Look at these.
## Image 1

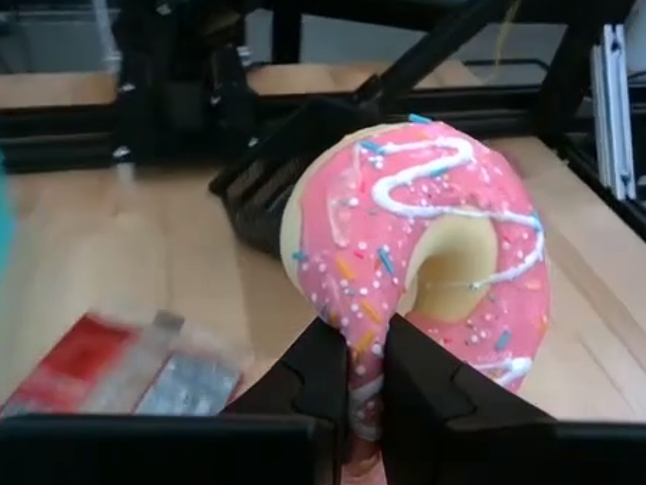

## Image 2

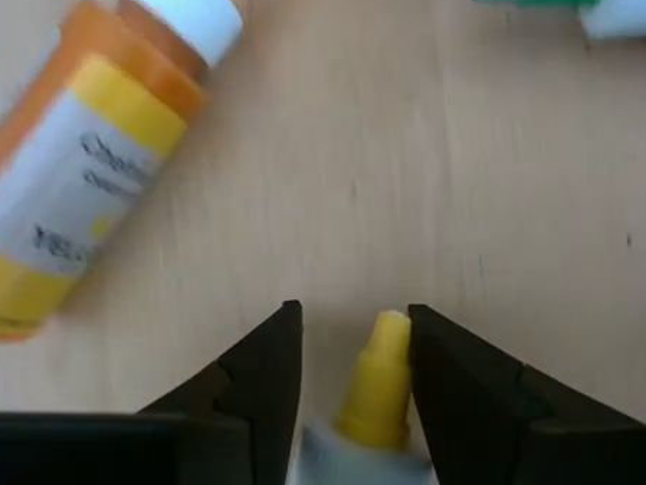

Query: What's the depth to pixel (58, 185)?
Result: 3.8 in.
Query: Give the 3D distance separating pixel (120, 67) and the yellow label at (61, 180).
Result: 1.1 in.
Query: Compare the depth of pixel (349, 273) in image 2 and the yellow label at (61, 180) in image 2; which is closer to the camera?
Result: The yellow label at (61, 180) in image 2.
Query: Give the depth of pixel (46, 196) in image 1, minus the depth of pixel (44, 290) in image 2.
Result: 9.7 in.
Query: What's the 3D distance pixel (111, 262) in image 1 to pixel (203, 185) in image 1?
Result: 4.0 in.
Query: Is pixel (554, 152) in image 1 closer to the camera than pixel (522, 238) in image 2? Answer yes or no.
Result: No.
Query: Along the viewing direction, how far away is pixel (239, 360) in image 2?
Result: 2.9 in.
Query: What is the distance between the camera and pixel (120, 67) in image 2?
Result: 3.7 in.
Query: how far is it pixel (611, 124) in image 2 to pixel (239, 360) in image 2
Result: 3.9 in.
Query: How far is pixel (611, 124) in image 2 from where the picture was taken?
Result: 4.3 in.
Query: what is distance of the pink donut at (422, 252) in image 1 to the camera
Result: 4.0 in.
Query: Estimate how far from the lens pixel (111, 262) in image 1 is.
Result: 12.3 in.
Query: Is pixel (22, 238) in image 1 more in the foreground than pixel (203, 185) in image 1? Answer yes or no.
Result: Yes.
